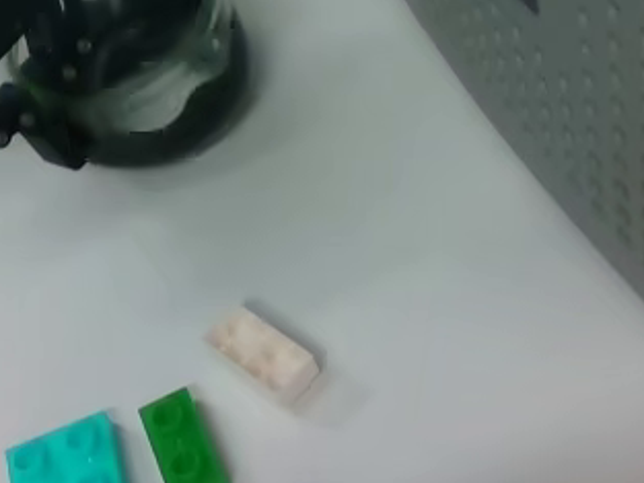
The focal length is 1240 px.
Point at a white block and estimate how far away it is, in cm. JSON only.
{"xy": [258, 348], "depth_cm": 35.8}
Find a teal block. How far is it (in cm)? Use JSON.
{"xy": [64, 475], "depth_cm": 35.0}
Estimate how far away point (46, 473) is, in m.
0.35
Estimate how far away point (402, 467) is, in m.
0.33
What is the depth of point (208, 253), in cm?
39.0
